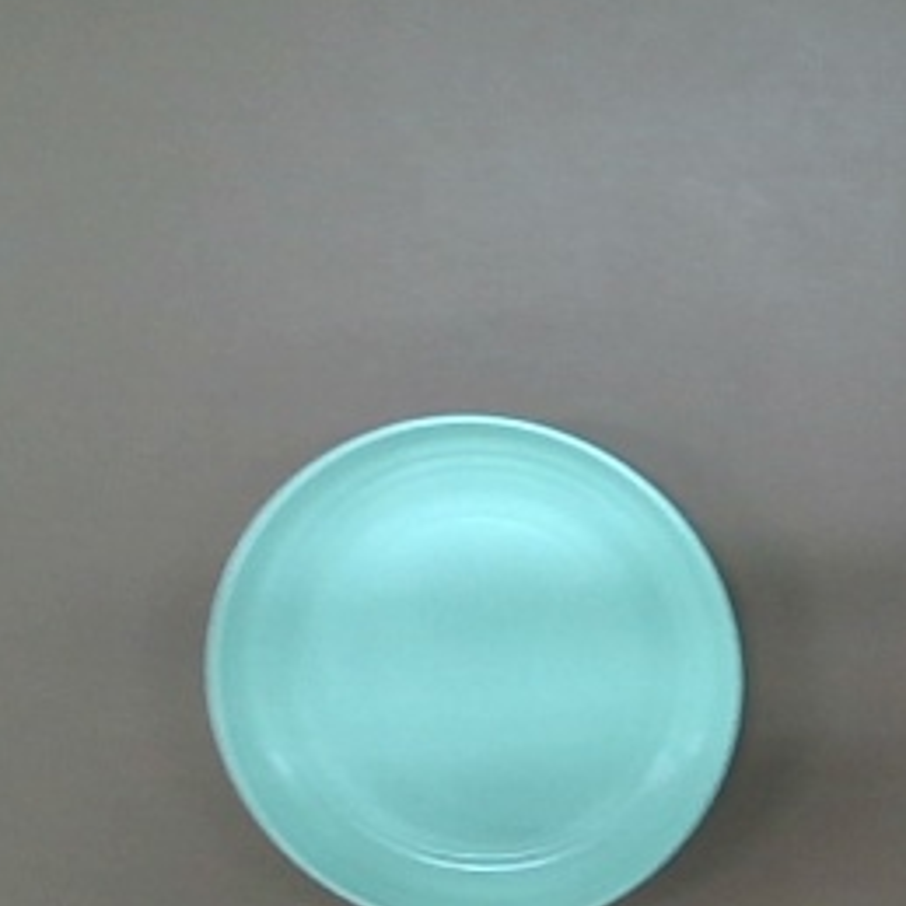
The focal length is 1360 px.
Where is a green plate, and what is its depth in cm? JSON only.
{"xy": [473, 652], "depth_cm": 52.1}
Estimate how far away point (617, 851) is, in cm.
51.8
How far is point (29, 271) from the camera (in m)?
0.508
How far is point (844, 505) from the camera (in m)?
0.511
